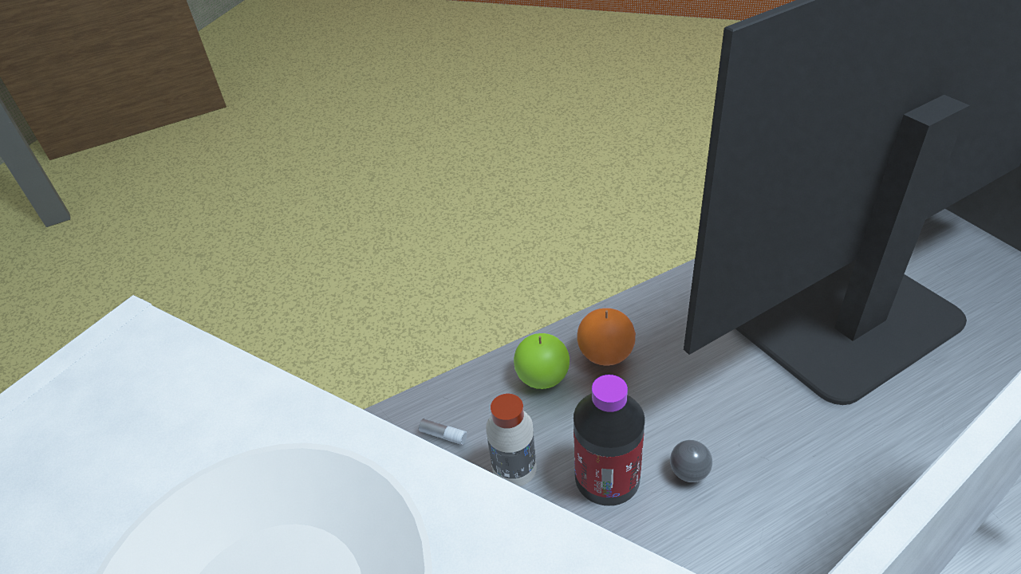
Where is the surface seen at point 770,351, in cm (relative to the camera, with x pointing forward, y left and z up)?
(80.8, -28.6, -7.2)

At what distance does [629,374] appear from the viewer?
81.0 centimetres

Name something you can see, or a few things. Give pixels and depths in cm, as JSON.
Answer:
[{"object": "monitor", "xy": [847, 178], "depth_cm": 65.4}, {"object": "battery", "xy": [443, 431], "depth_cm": 75.6}]

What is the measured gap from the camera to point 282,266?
247.1cm

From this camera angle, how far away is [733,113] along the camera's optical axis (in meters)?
0.517

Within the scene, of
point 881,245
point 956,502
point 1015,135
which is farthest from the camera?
point 1015,135

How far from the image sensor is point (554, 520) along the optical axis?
0.327 m

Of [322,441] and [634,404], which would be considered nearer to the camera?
[322,441]

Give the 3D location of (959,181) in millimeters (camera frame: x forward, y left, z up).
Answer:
(788, -484, 114)

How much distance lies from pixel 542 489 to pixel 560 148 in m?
2.294

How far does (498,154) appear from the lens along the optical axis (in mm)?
2881

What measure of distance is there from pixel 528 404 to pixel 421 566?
19.69 inches

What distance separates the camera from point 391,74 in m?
3.458

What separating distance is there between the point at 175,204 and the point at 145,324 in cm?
260.3

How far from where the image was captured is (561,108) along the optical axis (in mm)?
3108

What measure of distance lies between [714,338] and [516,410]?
0.651 ft

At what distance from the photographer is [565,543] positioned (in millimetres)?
319

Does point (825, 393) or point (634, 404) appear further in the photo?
point (825, 393)
